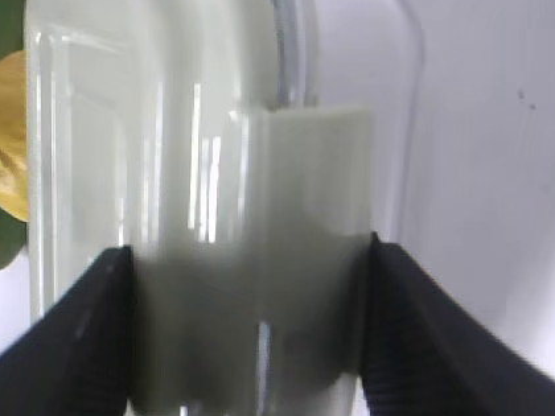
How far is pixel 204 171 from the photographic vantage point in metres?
0.099

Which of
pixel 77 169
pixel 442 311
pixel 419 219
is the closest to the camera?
pixel 442 311

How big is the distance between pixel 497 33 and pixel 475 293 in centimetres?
6.5

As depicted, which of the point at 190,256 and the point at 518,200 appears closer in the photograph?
the point at 190,256

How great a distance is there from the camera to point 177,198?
103 millimetres

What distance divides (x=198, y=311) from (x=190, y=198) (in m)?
0.018

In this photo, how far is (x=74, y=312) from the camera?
0.092 metres

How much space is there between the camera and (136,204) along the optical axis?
0.111 m

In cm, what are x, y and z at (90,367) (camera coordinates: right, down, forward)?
(-2.4, 2.0, 8.5)

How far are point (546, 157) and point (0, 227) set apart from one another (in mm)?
273

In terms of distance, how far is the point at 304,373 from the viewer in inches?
4.14

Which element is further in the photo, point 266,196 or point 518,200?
point 518,200

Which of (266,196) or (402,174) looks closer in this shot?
(266,196)

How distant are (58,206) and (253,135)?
0.232ft

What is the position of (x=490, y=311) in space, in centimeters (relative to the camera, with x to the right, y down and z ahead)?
(5.3, 2.5, 16.6)

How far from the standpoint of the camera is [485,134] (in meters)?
0.163

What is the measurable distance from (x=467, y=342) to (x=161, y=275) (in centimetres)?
4.8

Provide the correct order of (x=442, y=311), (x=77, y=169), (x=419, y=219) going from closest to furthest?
(x=442, y=311) < (x=77, y=169) < (x=419, y=219)

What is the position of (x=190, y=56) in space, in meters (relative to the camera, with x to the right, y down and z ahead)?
(-0.013, -0.023, 0.098)

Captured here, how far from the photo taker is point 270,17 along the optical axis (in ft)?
0.306

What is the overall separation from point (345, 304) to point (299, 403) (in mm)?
17

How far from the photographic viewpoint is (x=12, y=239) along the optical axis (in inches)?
13.43

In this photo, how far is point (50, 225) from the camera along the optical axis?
0.150m
